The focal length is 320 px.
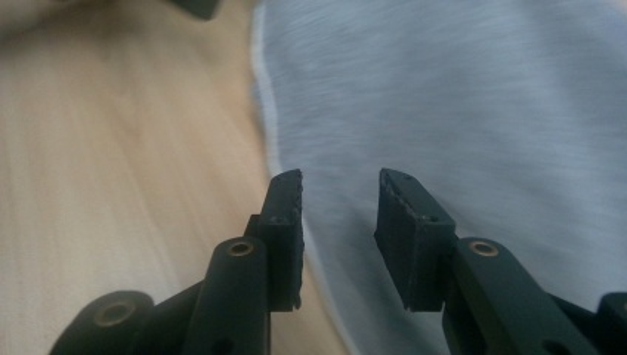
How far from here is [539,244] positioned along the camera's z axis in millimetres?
146

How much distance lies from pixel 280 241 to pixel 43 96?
0.242 metres

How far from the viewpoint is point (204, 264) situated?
0.159 m

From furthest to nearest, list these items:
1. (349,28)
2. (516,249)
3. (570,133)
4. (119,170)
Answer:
(349,28) → (119,170) → (570,133) → (516,249)

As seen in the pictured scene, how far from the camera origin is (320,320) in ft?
0.468

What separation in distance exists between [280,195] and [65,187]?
167 millimetres

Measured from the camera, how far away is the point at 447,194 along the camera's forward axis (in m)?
0.161

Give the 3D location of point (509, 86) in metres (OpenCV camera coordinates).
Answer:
(0.114, -0.052, 0.185)

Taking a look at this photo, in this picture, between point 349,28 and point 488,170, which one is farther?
point 349,28

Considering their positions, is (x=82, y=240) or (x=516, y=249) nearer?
(x=516, y=249)

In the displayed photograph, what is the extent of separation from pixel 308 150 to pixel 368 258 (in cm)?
6.7

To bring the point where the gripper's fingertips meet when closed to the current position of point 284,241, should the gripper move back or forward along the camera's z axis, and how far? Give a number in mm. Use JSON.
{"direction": "back", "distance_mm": 35}

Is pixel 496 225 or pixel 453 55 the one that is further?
pixel 453 55

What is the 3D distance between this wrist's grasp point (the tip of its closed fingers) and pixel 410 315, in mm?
68

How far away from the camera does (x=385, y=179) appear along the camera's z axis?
10.9cm

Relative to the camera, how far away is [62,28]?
0.830ft

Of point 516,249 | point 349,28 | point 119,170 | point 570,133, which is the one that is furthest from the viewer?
point 349,28

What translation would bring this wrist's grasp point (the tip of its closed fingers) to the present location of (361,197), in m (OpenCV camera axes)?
(0.016, 0.004, 0.053)

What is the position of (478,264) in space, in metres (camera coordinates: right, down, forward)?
(0.034, 0.018, 0.065)

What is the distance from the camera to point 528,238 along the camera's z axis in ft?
0.485

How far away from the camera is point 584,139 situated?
0.544 feet

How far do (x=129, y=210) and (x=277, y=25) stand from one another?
0.509 feet

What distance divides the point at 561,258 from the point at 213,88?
0.210 m

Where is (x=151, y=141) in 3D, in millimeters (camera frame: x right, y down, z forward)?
(-98, -22, 195)

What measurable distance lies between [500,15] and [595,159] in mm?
109

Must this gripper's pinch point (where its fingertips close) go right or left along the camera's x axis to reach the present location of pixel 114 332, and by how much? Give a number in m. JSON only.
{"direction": "left", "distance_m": 0.042}

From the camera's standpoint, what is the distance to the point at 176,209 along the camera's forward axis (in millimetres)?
174
